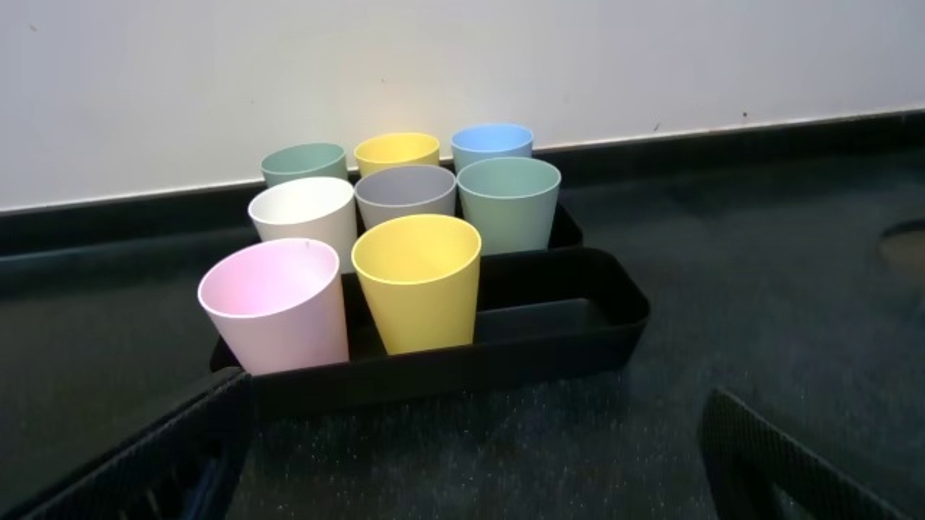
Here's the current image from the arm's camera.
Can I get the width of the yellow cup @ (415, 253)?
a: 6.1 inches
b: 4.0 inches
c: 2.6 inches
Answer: c
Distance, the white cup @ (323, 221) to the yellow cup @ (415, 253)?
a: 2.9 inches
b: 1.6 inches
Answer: a
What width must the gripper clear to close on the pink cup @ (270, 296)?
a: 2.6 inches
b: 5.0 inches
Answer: a
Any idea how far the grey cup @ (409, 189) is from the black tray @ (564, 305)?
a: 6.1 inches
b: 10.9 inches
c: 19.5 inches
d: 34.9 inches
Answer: a
